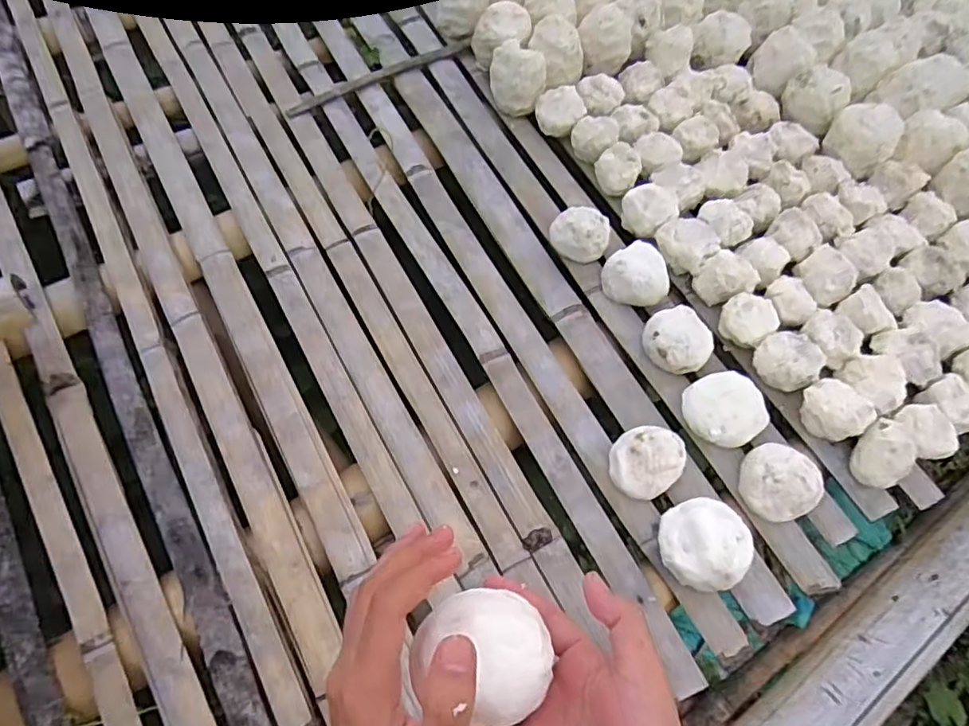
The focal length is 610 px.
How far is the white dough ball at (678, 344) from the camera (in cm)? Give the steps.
Edge pixels: (641, 341), (714, 341)
True size ≈ 8.8 cm
Size in pixels = 714 - 641 = 73 px
Distance = focal length * true size / size in pixels = 610 * 8.8 / 73 = 73.5 cm
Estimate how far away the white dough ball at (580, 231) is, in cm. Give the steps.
Edge pixels: (548, 233), (611, 233)
True size ≈ 8.5 cm
Size in pixels = 611 - 548 = 63 px
Distance = focal length * true size / size in pixels = 610 * 8.5 / 63 = 82.3 cm
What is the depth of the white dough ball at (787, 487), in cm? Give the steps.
Edge pixels: (738, 483), (824, 482)
True size ≈ 9.4 cm
Size in pixels = sqrt((824 - 738)^2 + (483 - 482)^2) = 86 px
Distance = focal length * true size / size in pixels = 610 * 9.4 / 86 = 66.7 cm
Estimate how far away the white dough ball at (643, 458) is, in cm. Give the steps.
Edge pixels: (608, 463), (686, 463)
True size ≈ 8.8 cm
Size in pixels = 686 - 608 = 78 px
Distance = focal length * true size / size in pixels = 610 * 8.8 / 78 = 68.8 cm
